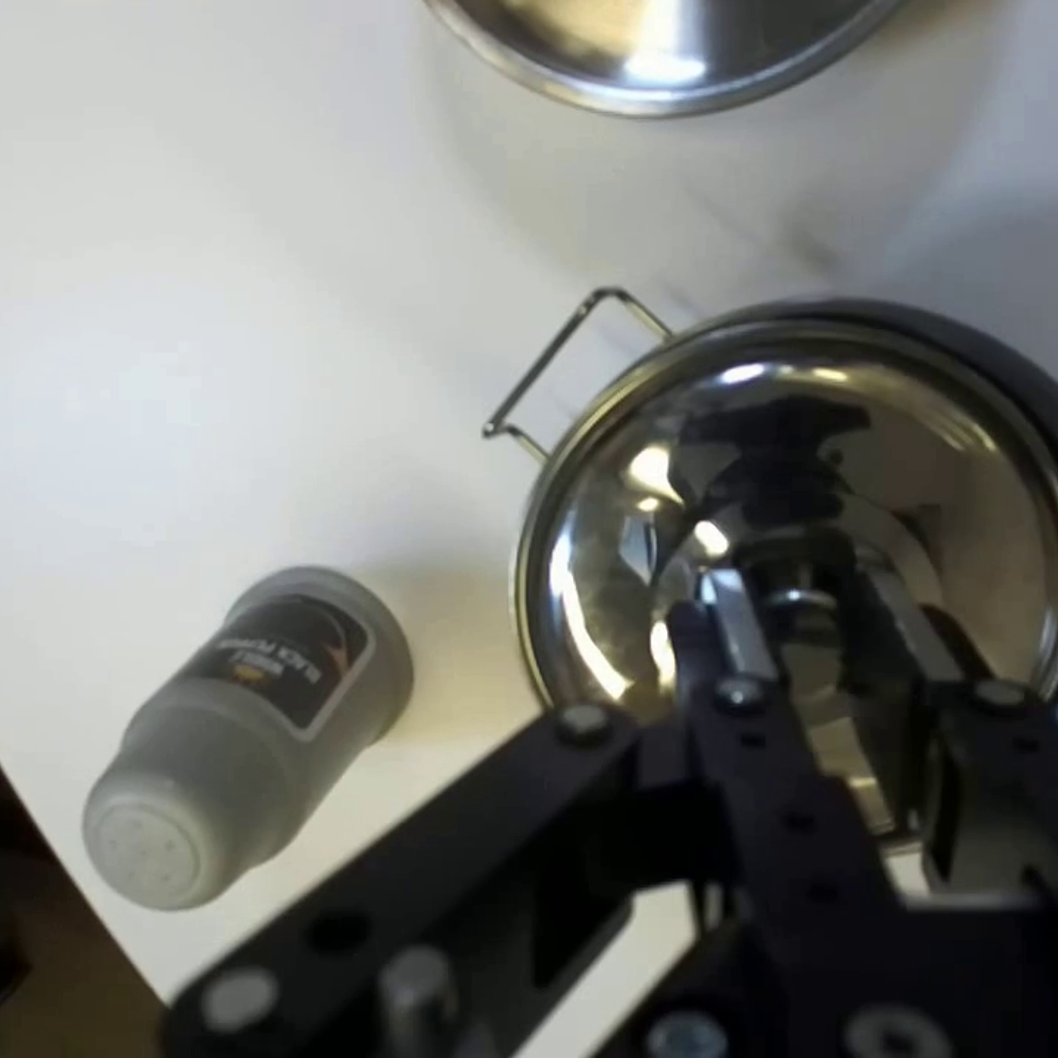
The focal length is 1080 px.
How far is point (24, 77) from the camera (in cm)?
22.4
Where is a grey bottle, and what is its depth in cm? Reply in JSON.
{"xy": [244, 736], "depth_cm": 19.8}
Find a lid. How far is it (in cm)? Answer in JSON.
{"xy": [832, 420], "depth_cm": 17.9}
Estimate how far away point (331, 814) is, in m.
0.269
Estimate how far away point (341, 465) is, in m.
0.238
